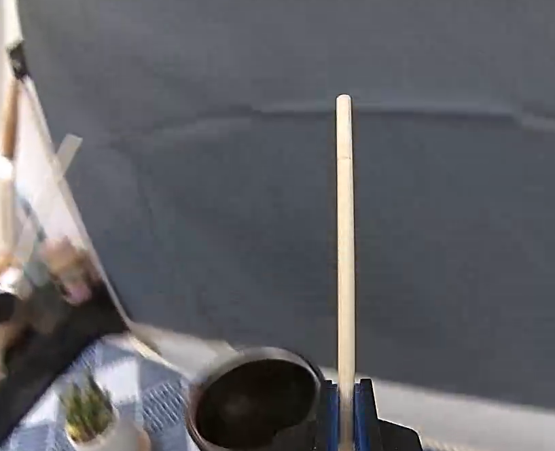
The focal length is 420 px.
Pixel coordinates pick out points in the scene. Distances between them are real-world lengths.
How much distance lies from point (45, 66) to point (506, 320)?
62.7 cm

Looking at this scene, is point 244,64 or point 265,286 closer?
point 244,64

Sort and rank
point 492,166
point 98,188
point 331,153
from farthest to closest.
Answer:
point 98,188
point 331,153
point 492,166

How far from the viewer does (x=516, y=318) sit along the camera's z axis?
1.035ft

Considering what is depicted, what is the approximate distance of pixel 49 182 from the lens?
2.004ft

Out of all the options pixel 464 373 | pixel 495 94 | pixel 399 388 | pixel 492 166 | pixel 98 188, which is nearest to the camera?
pixel 495 94

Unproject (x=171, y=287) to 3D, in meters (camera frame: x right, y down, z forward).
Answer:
(-0.148, 0.082, 0.563)

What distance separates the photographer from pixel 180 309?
1.905 ft

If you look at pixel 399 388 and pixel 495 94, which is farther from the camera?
pixel 399 388

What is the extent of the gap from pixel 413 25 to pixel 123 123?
32.8cm

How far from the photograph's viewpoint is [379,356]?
0.43 m

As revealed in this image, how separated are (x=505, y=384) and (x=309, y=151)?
0.30 metres

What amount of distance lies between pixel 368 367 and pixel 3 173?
57.1cm

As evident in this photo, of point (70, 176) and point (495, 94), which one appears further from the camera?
point (70, 176)

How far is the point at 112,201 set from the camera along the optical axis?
1.753ft

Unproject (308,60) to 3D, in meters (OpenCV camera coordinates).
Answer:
(0.020, -0.129, 0.307)

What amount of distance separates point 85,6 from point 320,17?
29.1 cm

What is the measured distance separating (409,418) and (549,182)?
30.2 centimetres

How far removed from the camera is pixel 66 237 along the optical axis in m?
0.63

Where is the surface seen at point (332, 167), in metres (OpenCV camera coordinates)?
(0.044, -0.048, 0.342)

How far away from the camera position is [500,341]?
1.103ft

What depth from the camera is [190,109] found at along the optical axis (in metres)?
0.39

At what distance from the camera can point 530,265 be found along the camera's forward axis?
288 millimetres
